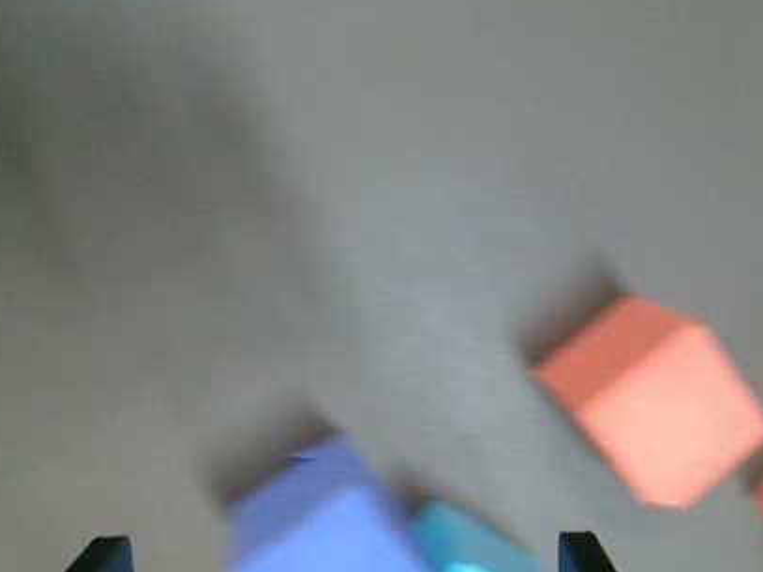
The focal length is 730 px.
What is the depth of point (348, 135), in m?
0.312
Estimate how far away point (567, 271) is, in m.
0.336
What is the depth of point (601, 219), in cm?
33.4
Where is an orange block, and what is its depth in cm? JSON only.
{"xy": [646, 380], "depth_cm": 28.6}
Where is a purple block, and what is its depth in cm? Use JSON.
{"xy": [326, 565], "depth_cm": 28.0}
